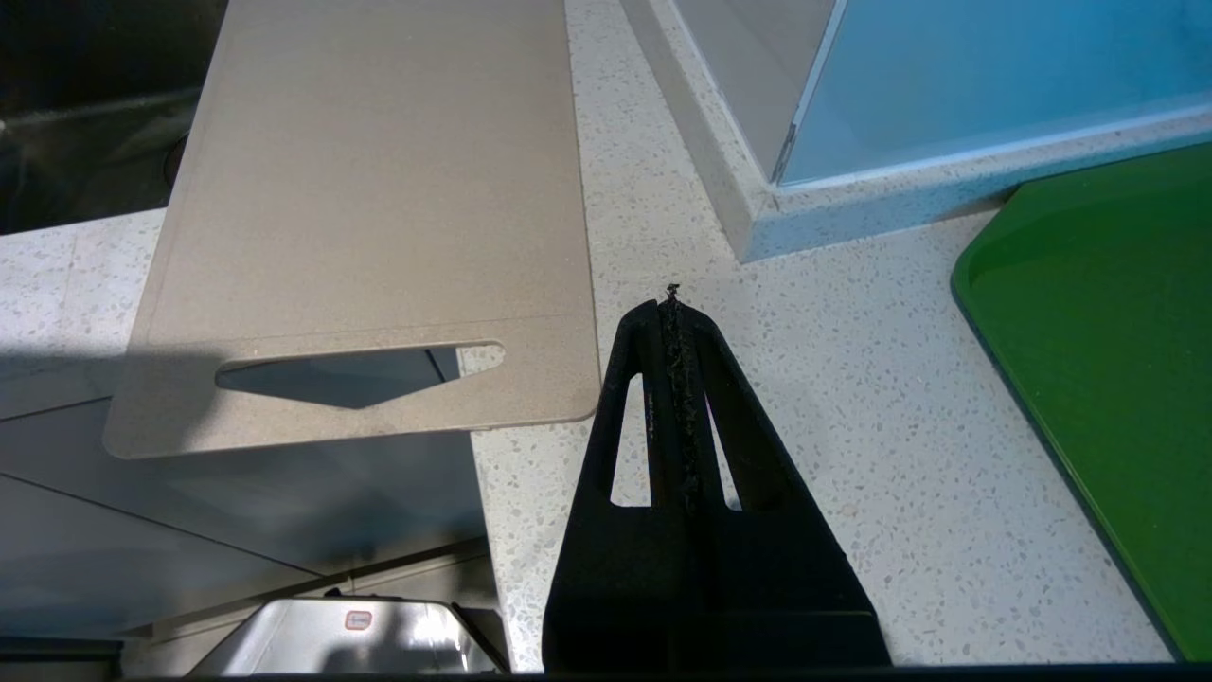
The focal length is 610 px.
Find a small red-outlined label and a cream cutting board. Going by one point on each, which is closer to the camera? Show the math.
Small red-outlined label: pixel (360, 617), depth: about 83.2 cm
Cream cutting board: pixel (376, 219), depth: about 37.2 cm
Depths: 37.2 < 83.2
Closer: cream cutting board
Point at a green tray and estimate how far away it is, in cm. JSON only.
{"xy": [1083, 271], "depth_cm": 37.2}
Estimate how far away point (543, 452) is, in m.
0.313
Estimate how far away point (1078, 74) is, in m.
0.318
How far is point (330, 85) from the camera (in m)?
0.425
